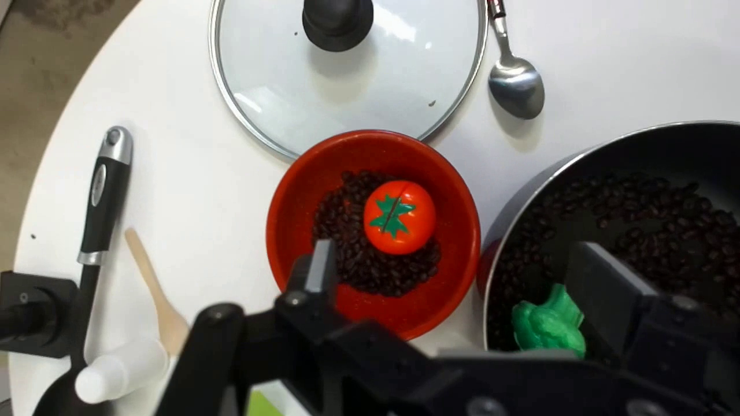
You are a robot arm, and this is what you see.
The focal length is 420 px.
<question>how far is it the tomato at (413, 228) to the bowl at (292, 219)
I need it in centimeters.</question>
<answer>10.3 cm</answer>
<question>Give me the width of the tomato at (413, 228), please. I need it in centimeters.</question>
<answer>5.7 cm</answer>
